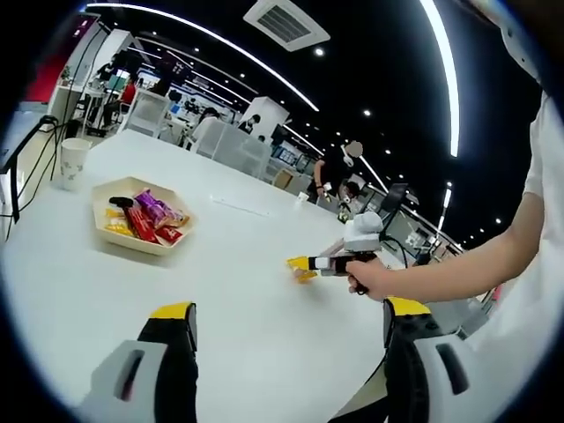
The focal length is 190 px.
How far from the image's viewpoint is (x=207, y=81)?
175.86 inches

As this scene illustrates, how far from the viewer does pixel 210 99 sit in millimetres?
4845

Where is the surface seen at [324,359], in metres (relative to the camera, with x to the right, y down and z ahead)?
(0.057, 0.217, 0.215)

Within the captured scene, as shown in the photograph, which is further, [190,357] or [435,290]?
[435,290]

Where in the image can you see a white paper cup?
(73,162)

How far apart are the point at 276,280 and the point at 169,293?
211 millimetres

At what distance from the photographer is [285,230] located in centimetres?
64.6

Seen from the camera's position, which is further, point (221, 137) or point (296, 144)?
point (296, 144)

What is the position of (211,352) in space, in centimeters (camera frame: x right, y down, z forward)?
(-8.3, 15.0, 15.1)

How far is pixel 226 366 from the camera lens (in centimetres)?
14.4

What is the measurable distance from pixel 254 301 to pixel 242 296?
20 millimetres

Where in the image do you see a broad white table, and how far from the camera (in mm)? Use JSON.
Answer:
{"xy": [256, 300], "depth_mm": 273}

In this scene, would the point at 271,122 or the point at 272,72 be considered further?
the point at 271,122

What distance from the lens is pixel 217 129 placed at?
5.344 ft

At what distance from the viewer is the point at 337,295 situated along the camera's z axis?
1.380 feet

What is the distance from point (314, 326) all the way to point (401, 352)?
0.268 metres

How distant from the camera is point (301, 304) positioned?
32.4 centimetres

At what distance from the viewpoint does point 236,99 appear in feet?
17.040

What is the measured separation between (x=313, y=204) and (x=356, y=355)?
4.913ft

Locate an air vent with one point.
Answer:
[286,23]
